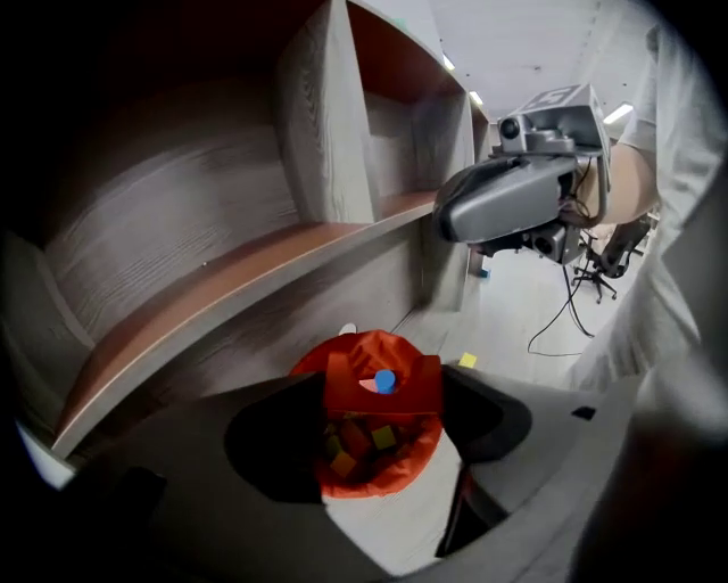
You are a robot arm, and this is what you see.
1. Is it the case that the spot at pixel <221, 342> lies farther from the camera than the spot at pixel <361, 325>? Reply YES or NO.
NO.
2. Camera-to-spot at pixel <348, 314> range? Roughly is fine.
Around 32 cm.
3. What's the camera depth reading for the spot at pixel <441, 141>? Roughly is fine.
Around 28 cm.
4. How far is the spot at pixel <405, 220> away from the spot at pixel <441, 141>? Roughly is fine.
Around 29 cm.
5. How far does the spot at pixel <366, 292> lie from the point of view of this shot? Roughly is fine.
Around 35 cm.
